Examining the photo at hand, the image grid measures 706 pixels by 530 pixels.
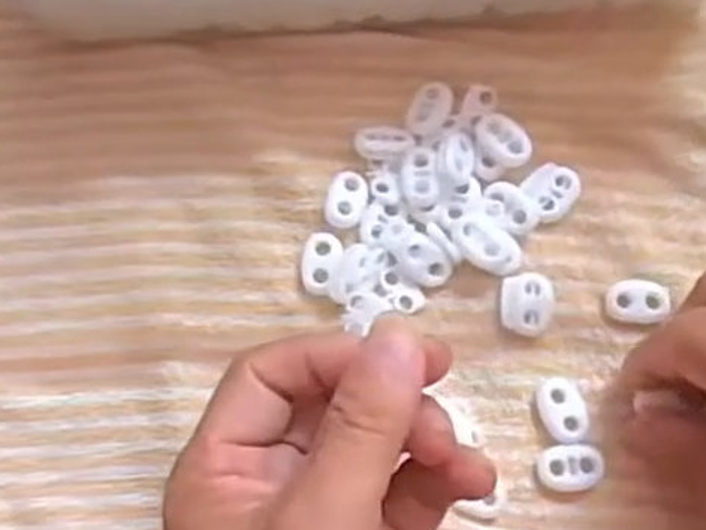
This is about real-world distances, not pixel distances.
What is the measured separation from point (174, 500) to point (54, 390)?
0.313 feet

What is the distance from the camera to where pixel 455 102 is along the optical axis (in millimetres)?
353

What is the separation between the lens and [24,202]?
0.35 meters

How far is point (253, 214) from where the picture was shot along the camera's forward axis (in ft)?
1.15

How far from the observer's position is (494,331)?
1.120 ft

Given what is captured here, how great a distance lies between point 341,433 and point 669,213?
0.17 metres

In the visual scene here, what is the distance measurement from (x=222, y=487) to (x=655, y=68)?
22.9cm

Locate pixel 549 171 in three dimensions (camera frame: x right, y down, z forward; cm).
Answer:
(7.3, -3.5, 34.7)

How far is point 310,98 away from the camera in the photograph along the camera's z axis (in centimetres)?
34.9

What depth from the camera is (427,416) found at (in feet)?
0.88

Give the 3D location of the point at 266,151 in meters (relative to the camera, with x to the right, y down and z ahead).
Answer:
(-0.032, -0.043, 0.351)

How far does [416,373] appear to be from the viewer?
254mm

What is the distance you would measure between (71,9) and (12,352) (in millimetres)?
125

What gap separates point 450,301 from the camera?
0.34 metres

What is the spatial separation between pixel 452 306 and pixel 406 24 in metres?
0.11

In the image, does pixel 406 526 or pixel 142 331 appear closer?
pixel 406 526

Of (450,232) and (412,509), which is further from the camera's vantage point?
(450,232)

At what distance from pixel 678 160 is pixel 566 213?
1.86 inches

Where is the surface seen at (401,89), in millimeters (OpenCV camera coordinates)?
(18, -66, 349)

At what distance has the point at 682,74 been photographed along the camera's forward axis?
35.7 cm
